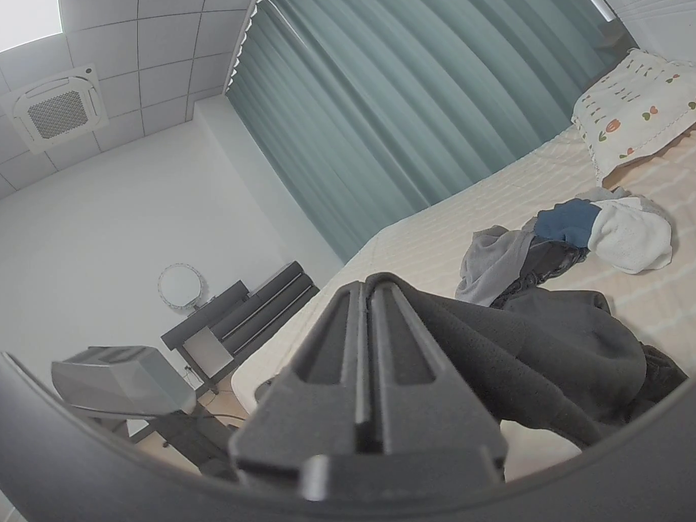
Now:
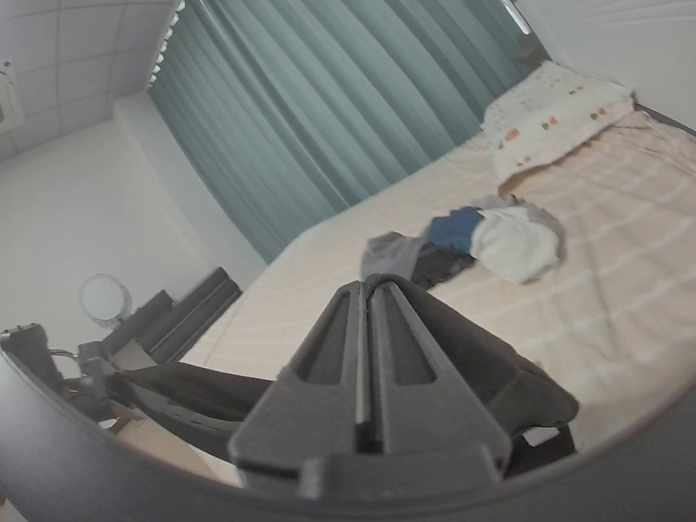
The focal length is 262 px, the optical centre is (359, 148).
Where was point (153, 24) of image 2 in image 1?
[229, 30]
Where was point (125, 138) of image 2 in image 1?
[205, 138]
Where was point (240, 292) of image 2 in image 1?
[314, 288]
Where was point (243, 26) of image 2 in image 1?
[318, 27]
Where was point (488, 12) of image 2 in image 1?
[569, 1]
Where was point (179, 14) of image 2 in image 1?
[253, 19]
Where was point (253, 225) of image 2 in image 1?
[329, 221]
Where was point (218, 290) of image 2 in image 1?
[292, 283]
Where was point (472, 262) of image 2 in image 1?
[583, 255]
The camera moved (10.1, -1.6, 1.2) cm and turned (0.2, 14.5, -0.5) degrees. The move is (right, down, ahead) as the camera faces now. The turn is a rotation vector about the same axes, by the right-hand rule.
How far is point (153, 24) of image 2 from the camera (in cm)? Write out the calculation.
Match in image 1: (229, 30)
Lens distortion: too large to triangulate
Depth ≈ 207.8 cm
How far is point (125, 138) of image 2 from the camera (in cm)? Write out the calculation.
Match in image 1: (205, 138)
Lens distortion: too large to triangulate
Depth ≈ 254.9 cm
